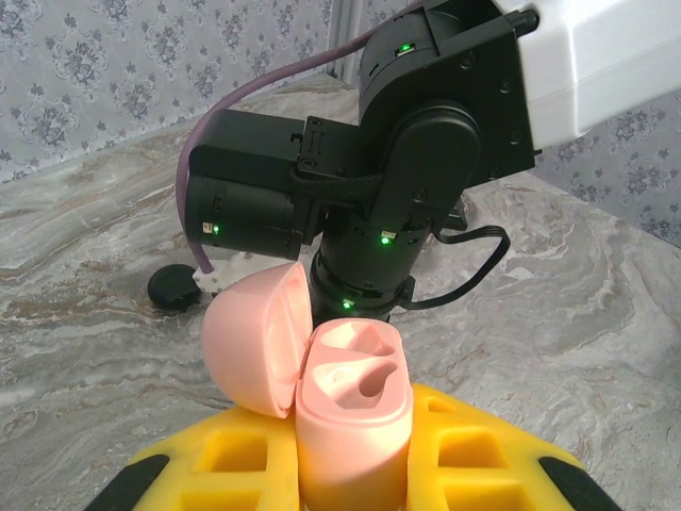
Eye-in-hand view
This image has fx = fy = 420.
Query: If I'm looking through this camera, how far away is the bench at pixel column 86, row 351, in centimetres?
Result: It's 35.0 centimetres away.
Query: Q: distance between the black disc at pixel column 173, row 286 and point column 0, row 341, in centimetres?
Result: It's about 14.2 centimetres.
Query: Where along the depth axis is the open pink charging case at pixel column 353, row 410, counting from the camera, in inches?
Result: 2.5 inches.
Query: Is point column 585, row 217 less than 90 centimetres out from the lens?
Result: Yes
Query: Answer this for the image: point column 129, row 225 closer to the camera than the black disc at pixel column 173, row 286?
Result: No
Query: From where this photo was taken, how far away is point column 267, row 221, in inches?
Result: I'd say 8.1 inches.
